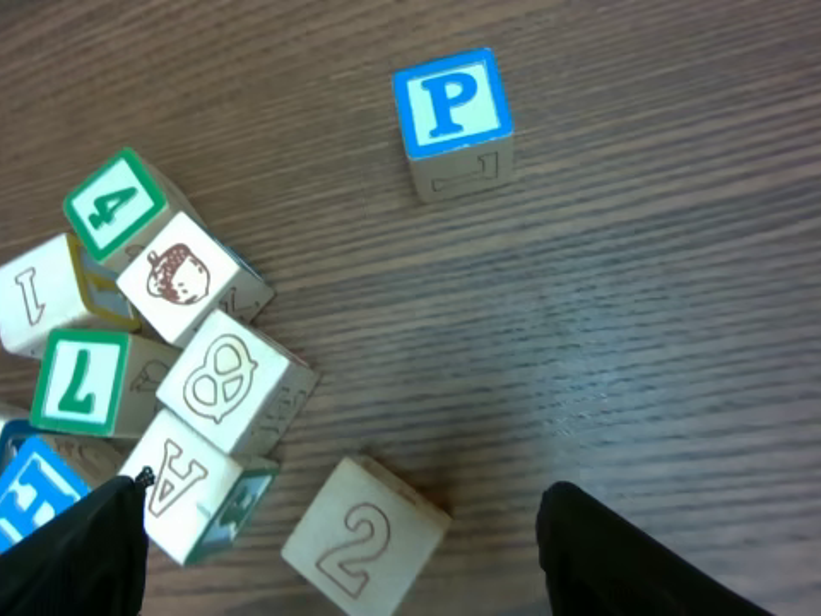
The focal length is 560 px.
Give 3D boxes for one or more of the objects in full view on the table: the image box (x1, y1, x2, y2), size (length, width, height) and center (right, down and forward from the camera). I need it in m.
wooden alphabet block: [157, 310, 320, 455]; [0.032, 0.031, 0.030]; [-0.048, 0.024, 0.162] m
wooden alphabet block: [393, 48, 513, 202]; [0.032, 0.030, 0.030]; [0.014, -0.053, 0.173] m

